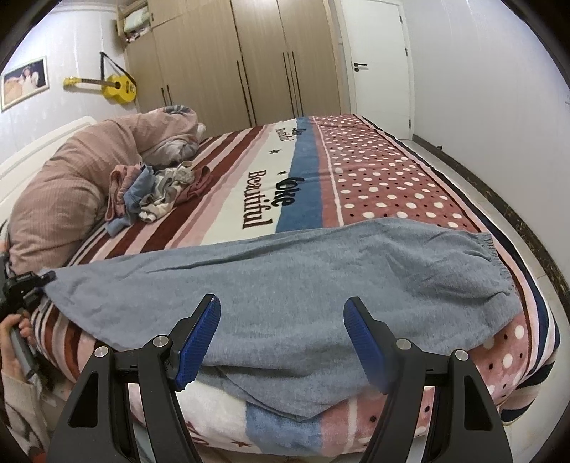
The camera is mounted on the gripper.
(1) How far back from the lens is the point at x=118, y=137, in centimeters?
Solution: 61 cm
